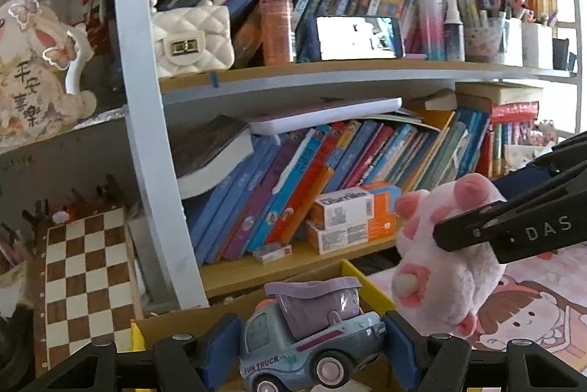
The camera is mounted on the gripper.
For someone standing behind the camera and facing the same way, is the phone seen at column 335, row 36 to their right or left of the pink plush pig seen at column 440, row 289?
left
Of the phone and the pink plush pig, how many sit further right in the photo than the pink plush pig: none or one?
none
